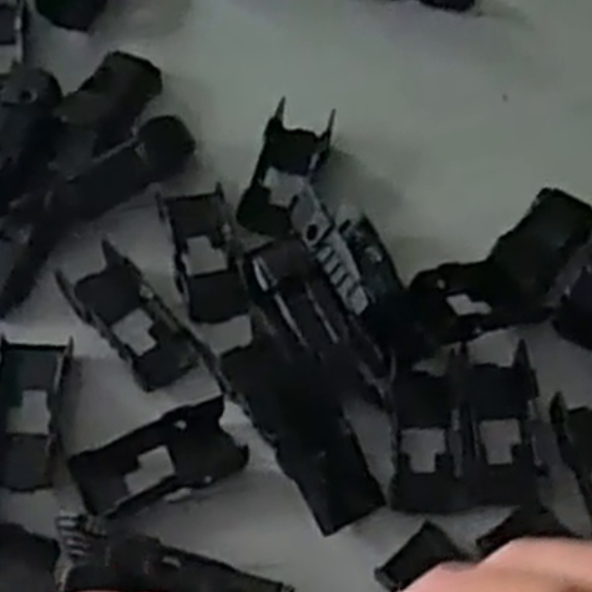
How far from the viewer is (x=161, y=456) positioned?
0.357 metres

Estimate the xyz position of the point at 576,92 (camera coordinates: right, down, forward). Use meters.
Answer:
(0.110, -0.079, 0.457)

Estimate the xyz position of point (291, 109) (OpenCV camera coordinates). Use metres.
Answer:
(-0.002, -0.070, 0.439)

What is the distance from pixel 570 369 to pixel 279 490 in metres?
0.109

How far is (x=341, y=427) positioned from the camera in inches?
13.84

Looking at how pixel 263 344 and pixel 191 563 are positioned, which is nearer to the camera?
pixel 191 563

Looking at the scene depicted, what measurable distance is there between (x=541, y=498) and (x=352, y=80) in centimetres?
18.7

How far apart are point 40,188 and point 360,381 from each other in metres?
0.131

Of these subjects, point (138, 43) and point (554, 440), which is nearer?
point (554, 440)

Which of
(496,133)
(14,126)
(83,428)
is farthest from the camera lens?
(496,133)

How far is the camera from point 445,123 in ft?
1.468

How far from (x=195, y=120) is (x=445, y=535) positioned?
0.187 meters

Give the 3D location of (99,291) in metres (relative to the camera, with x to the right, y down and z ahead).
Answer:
(-0.067, -0.001, 0.385)

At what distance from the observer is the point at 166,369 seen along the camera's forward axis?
0.372 metres

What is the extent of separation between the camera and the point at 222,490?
0.349 metres

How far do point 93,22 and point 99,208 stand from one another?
10.1 centimetres

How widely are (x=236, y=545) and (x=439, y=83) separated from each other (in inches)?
8.40

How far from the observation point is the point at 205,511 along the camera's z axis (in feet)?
1.126

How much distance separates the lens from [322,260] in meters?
0.377

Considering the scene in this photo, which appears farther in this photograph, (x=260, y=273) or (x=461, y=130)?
(x=461, y=130)

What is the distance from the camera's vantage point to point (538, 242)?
0.392 m

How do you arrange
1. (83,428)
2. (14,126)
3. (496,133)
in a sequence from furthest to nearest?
(496,133)
(14,126)
(83,428)

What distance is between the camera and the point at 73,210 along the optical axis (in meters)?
0.396
